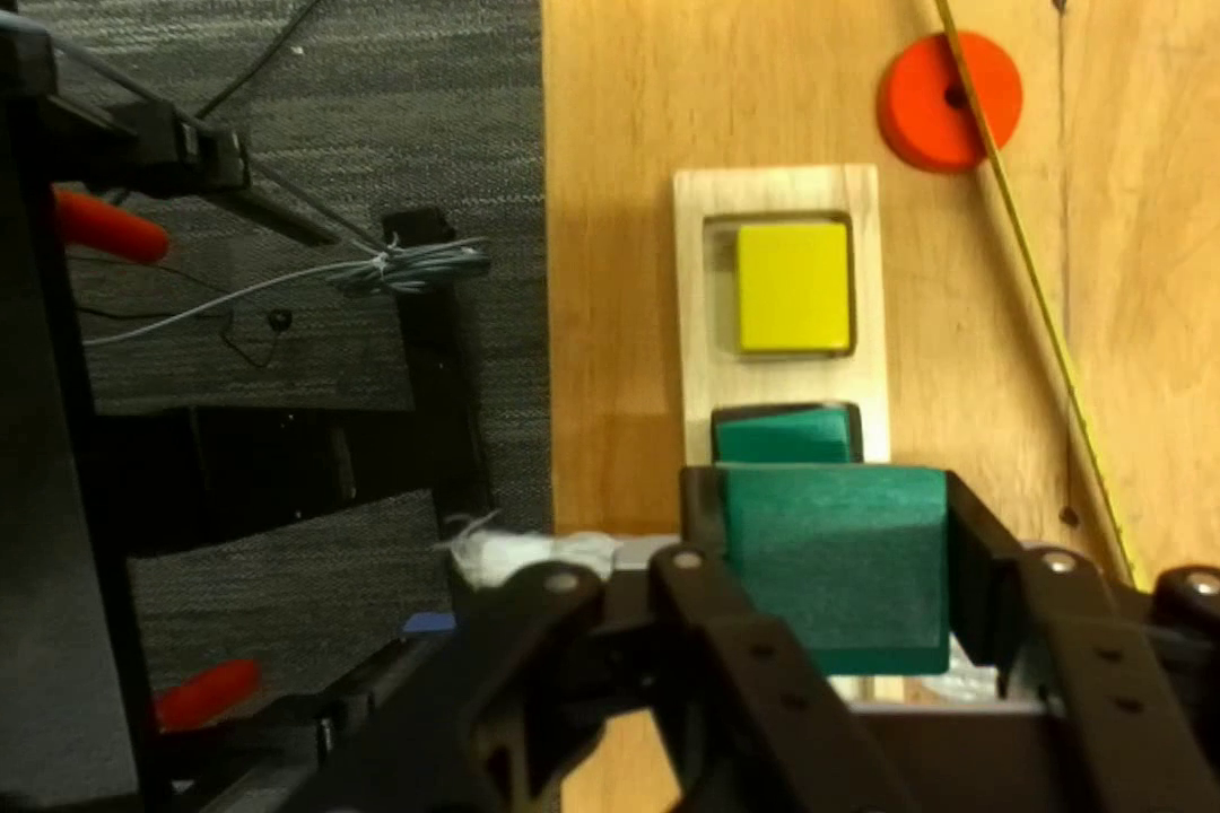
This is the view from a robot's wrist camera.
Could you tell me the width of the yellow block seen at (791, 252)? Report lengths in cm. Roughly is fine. roughly 3 cm
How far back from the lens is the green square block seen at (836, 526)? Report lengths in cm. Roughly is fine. roughly 15 cm
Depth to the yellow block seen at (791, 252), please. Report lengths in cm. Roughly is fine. roughly 21 cm
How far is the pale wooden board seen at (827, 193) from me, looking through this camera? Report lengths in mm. roughly 215 mm
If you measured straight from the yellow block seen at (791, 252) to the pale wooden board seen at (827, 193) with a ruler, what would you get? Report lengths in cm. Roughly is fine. roughly 2 cm
